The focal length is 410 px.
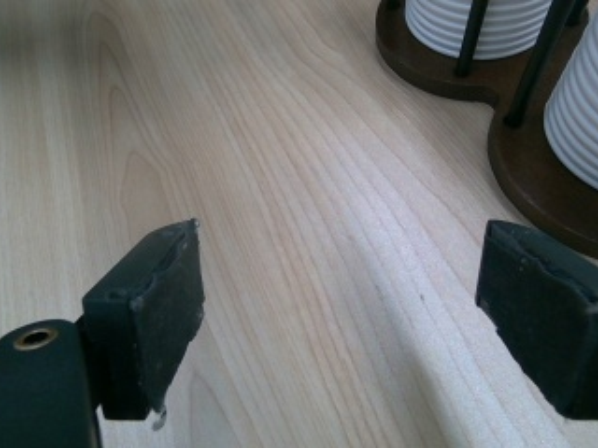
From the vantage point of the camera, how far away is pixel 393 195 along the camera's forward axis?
185 mm

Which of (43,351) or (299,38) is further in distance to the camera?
(299,38)

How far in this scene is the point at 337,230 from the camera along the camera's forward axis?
18.1 cm

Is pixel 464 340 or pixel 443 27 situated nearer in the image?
pixel 464 340

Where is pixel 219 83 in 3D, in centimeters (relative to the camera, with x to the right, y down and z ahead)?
(-4.7, -8.3, 24.0)

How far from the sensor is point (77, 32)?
0.289 m

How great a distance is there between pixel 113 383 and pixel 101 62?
0.260 metres

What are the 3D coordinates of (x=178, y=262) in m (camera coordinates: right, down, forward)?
(-0.025, 0.008, 0.084)

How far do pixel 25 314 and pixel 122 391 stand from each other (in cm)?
15.3

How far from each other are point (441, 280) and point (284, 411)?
0.079 meters

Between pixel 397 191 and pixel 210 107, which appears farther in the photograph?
pixel 210 107

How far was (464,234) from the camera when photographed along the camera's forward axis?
0.559 ft

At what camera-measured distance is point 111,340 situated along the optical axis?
6.7 centimetres

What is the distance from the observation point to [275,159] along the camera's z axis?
206 millimetres

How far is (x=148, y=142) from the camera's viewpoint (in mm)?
226

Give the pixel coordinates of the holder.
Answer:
[557,200]

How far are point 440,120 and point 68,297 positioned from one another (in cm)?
19.7

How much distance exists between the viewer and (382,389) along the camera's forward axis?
0.484 ft
